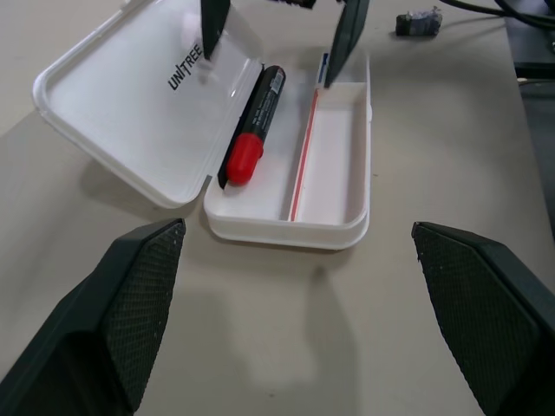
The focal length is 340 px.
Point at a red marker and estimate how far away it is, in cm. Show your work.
Pixel: (247, 151)
Edge pixels: (245, 121), (268, 129)
Apparent size = sqrt((268 - 245)^2 + (129 - 121)^2) = 24 px
Physical size: about 1.6 cm
Distance = focal length * physical size / apparent size = 340 * 1.6 / 24 = 22.7 cm
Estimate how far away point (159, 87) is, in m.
0.203
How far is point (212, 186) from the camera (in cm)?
19.6
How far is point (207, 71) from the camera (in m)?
0.244
